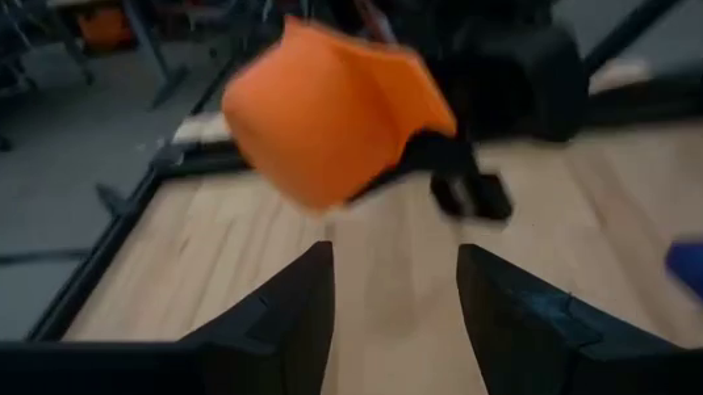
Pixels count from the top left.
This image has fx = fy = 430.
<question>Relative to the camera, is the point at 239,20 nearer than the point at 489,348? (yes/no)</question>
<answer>No</answer>
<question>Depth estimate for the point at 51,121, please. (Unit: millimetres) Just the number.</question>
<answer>3021</answer>
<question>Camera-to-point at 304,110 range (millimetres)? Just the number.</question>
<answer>163</answer>
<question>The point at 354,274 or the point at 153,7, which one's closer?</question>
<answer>point at 354,274</answer>
